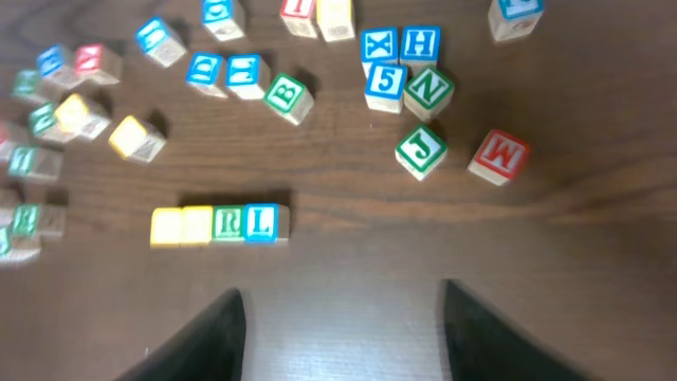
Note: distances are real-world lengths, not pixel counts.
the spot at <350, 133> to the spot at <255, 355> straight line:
21.4 cm
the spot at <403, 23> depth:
31.8 cm
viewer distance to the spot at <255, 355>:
30.2 cm
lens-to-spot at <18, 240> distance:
34.7 cm
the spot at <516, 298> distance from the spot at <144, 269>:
33.8 cm
